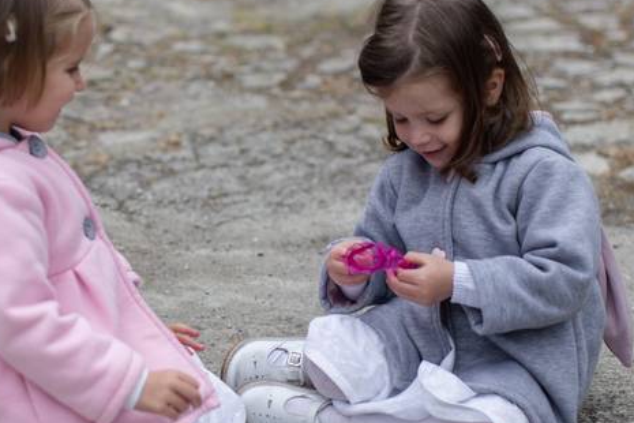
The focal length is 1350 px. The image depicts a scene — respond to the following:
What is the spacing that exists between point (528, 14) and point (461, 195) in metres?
2.96

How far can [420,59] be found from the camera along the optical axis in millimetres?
2285

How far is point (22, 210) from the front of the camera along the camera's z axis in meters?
2.05

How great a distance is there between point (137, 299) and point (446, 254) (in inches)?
22.1

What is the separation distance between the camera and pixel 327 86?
451 centimetres

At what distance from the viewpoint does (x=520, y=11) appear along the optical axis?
17.3 ft

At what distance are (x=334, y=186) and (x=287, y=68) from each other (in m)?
1.05

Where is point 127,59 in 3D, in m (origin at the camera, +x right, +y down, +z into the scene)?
(-0.67, -0.54, 4.76)

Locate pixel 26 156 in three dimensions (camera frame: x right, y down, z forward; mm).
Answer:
(-465, -89, 2134)

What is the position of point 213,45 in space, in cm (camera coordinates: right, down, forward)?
(-38, -61, 492)

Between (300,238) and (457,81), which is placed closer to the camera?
(457,81)

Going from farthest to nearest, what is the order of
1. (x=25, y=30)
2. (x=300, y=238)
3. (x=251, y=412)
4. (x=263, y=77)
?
(x=263, y=77) → (x=300, y=238) → (x=251, y=412) → (x=25, y=30)

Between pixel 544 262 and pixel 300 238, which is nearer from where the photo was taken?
pixel 544 262

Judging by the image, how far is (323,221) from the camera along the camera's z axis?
3514mm

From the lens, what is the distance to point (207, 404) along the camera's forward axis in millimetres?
2256

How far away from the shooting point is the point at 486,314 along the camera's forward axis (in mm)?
2284

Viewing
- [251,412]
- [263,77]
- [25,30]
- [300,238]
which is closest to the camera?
[25,30]

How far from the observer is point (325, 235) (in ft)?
11.3

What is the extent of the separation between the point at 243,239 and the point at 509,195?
1155 millimetres

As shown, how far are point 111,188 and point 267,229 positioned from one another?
508mm

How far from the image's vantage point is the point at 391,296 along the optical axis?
8.53ft

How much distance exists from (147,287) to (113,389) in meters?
1.09
